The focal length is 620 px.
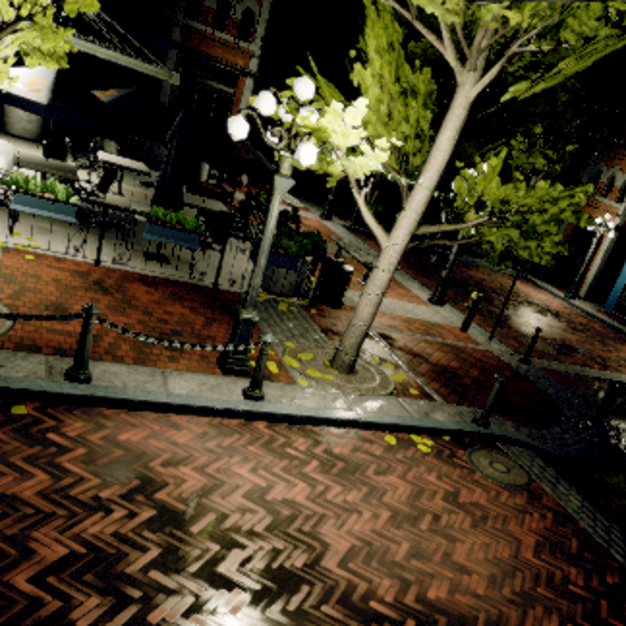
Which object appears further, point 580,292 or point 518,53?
point 580,292

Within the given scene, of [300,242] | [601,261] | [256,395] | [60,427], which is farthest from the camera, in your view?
[601,261]

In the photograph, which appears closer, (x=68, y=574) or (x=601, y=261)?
(x=68, y=574)

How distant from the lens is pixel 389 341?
478 inches

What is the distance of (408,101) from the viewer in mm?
9058

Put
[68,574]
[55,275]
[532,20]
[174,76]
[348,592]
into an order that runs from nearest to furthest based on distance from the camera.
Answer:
[68,574]
[348,592]
[532,20]
[55,275]
[174,76]

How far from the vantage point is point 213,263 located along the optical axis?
1352cm

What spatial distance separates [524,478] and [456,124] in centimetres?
481

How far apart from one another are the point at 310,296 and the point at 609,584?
857 cm

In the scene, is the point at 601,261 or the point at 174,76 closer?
the point at 174,76

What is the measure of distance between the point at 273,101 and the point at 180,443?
3.94 m

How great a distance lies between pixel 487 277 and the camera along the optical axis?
2514 cm

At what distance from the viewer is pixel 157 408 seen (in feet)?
23.6

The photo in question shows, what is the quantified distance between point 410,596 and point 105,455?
3.24 metres

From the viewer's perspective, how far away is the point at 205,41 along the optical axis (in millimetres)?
26408

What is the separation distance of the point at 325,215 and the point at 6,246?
14.6 m

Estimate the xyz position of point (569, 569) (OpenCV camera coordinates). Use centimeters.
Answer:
(288, 288, 633)

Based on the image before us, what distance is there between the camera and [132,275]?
1128cm

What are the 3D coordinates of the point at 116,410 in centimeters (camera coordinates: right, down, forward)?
(-213, 112, 703)

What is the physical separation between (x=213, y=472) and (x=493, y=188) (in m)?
6.46

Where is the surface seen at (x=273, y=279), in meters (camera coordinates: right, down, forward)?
(-0.71, -0.57, 12.42)

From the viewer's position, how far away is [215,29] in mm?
26512

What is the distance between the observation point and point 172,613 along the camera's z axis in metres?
4.41
